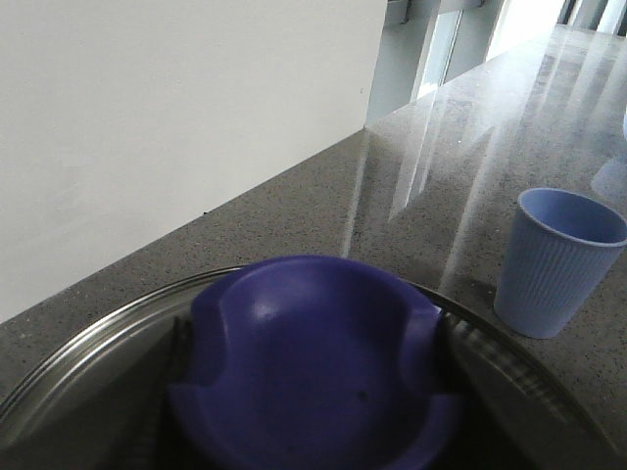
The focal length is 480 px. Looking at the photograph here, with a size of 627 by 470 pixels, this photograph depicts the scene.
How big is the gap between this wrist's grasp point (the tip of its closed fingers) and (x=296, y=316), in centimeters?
1.1

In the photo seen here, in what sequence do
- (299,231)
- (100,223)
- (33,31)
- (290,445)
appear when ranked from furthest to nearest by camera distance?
1. (299,231)
2. (100,223)
3. (33,31)
4. (290,445)

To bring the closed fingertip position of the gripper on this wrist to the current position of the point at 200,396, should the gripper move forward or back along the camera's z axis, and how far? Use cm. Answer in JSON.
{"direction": "back", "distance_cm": 2.0}

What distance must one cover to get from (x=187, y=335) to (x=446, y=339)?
0.06 metres

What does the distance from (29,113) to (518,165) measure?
602mm

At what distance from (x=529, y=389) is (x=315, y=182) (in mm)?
491

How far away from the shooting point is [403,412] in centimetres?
10.6

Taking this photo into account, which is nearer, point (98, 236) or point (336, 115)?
point (98, 236)

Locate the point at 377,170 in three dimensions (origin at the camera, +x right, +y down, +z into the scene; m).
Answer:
(0.081, -0.057, 0.617)

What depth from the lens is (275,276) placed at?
128mm

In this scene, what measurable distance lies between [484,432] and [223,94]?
390 millimetres

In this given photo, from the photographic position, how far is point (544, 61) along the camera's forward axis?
4.079 ft

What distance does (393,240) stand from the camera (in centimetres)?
49.3

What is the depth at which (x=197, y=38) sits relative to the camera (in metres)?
0.38

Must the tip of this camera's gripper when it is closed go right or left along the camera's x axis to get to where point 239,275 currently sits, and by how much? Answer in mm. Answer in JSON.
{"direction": "left", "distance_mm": 19}

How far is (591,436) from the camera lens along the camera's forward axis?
0.07 m

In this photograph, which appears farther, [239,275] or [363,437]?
[239,275]

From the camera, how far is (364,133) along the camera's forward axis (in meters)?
0.71

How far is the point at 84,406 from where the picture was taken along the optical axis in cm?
7.2

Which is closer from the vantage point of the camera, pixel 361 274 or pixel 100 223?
pixel 361 274

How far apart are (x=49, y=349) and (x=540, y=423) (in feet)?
1.10

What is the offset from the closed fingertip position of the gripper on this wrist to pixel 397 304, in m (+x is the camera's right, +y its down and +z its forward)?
(0.022, -0.010, 0.007)

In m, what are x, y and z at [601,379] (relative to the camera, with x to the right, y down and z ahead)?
(0.216, 0.124, 0.368)

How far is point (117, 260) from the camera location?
41.1 cm

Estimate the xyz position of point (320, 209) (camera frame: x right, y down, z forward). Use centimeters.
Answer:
(0.7, -0.7, 52.3)

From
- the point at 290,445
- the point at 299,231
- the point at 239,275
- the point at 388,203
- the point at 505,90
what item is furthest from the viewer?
the point at 505,90

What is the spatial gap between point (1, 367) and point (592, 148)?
81.1 cm
